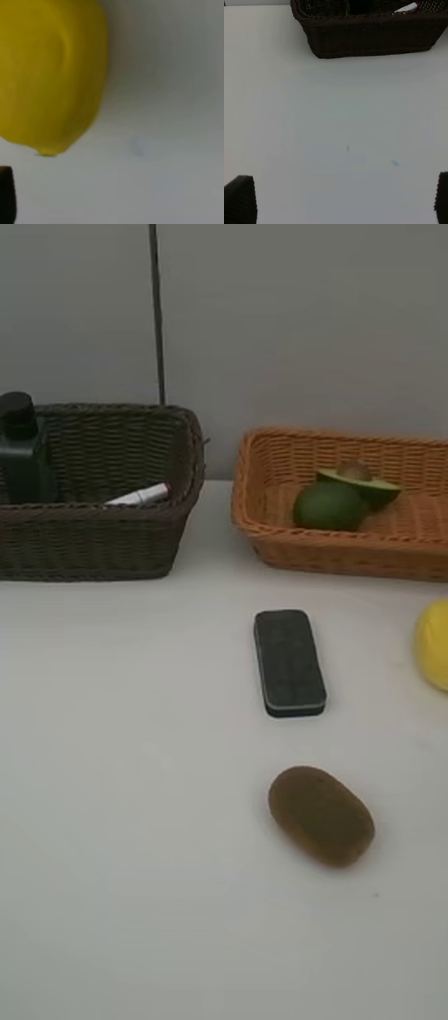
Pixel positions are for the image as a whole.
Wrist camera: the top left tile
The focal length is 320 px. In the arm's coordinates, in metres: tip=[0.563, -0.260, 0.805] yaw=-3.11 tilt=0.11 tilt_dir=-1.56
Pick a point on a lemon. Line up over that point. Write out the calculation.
Lemon: pixel (40, 65)
Where the gripper would land: (122, 109)
Offset right in the picture ~ -0.035 m
Offset up in the picture ~ 0.040 m
Picture right, in the arm's axes = (cos(yaw), sin(yaw)) = (cos(-3.11), sin(-3.11)) = (-1.000, -0.032)
Picture up, in the arm's axes = (-sin(yaw), cos(yaw)) = (0.032, -1.000)
Move = offset right * picture right + offset up * picture up = -0.035 * (-1.000, -0.032) + 0.040 * (0.032, -1.000) = (0.036, -0.039) m
Goal = tip + move = (0.563, -0.260) + (0.036, -0.039) = (0.599, -0.299) m
Length of the move = sqrt(0.036**2 + (-0.039)**2) = 0.053 m
Lined up before the move (within 0.02 m)? 0.053 >= 0.02, so no
